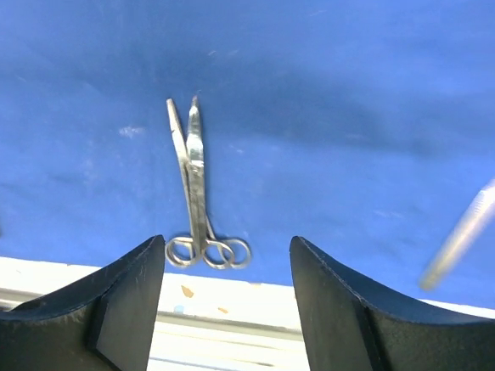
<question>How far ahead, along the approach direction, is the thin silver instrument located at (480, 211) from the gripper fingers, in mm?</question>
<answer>53 mm</answer>
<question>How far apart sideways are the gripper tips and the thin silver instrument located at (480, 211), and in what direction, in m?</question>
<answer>right by 0.166 m</answer>
